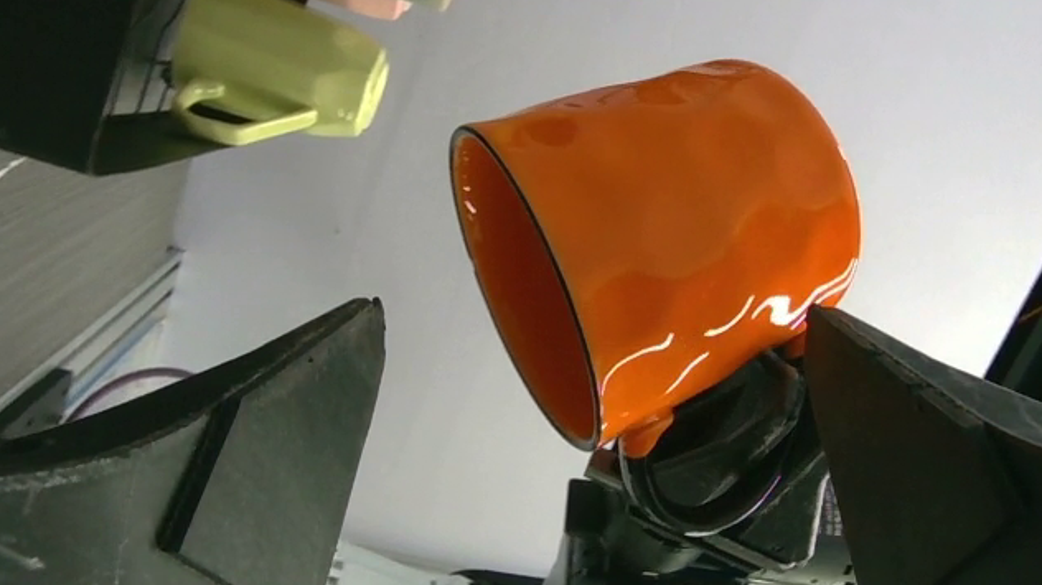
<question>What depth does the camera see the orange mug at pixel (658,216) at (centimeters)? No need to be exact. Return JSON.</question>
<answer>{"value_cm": 16}</answer>
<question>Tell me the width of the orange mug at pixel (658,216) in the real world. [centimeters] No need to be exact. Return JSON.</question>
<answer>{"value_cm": 11}</answer>
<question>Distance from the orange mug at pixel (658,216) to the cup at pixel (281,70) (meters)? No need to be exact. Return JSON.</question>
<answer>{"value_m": 0.35}</answer>
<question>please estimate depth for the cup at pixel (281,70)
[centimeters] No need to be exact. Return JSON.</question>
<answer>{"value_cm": 43}</answer>
